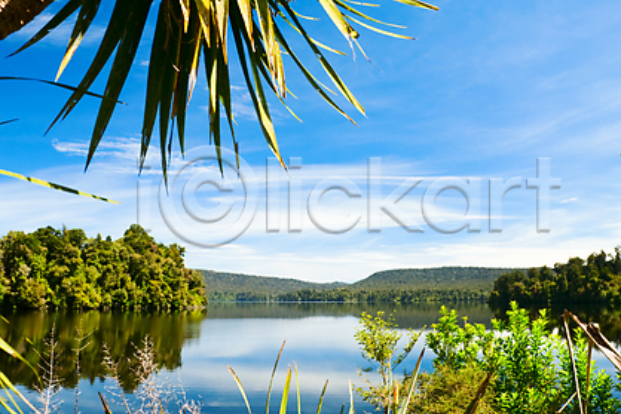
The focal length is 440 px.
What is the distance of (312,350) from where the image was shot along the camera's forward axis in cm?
2857

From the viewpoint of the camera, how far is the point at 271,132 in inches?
88.4

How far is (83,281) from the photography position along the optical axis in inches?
1716

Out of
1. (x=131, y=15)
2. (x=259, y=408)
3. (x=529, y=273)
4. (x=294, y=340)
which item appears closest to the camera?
(x=131, y=15)

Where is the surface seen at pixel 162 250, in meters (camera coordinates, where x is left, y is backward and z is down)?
(19.61, -60.64, 5.76)

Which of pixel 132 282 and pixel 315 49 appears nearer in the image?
pixel 315 49

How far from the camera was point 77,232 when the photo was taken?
1854 inches

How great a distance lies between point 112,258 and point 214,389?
35118 mm

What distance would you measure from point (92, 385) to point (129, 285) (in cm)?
3490

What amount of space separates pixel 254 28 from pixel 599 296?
5547 cm

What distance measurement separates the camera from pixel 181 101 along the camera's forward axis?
2.07 m

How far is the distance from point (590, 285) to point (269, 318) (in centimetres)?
4588

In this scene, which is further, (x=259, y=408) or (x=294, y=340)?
(x=294, y=340)

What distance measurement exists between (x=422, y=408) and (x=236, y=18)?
5347 millimetres

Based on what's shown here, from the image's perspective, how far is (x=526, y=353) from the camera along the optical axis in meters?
5.58

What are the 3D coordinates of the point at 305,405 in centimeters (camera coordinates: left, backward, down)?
(12, -1517, 683)

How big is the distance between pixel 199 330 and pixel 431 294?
49248mm

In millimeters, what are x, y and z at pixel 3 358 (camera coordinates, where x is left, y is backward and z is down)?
(14615, -22466, 7262)

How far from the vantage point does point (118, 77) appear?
1.91 metres

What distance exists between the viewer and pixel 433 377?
6.24m

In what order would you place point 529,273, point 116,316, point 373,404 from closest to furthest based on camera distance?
1. point 373,404
2. point 116,316
3. point 529,273

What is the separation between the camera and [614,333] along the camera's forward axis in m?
25.0

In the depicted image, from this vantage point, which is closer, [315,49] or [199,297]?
[315,49]
